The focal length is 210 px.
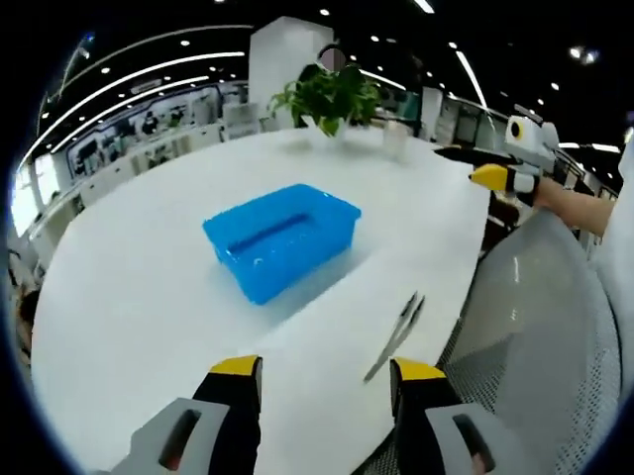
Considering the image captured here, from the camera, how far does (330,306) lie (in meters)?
0.21

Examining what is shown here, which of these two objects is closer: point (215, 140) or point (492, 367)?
point (492, 367)

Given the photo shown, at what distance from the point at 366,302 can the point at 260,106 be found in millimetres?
3532

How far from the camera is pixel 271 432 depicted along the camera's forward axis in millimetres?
115

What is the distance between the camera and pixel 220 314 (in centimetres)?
19.3

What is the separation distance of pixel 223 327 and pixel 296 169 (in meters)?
0.44

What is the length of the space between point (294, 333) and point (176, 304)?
5.75 inches

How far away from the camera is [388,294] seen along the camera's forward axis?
228 mm

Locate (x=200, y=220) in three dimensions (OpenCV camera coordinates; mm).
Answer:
(-229, -66, 320)

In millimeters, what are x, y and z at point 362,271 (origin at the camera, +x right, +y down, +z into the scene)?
(41, 18, 252)

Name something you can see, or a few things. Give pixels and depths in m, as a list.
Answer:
- container (281, 237): 0.284 m
- tweezers (396, 332): 0.192 m

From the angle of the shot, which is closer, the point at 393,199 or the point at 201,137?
the point at 393,199

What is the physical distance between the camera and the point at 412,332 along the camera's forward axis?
7.51 inches

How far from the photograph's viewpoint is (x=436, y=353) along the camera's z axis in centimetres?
17.2

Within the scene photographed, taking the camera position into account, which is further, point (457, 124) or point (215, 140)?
point (457, 124)

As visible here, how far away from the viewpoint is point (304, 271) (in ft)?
0.77

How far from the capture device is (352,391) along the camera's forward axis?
0.15 m

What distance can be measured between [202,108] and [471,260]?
3.47m
